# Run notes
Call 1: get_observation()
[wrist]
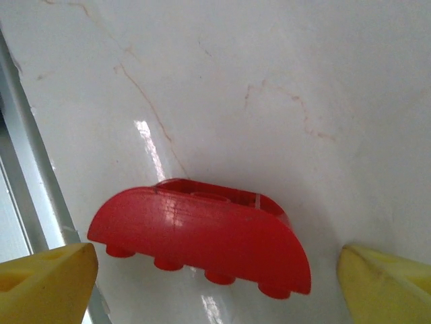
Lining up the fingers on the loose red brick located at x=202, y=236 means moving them 4 millimeters left and 24 millimeters up.
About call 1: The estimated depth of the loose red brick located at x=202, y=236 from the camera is 69 millimeters.
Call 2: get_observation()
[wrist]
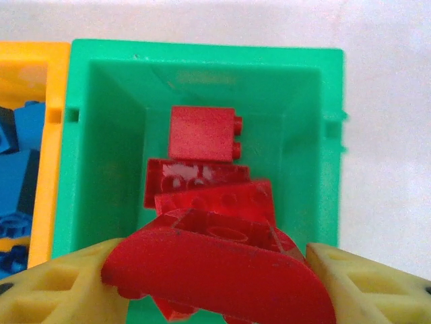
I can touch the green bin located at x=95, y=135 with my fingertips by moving 58 millimeters left, 28 millimeters up and 47 millimeters forward.
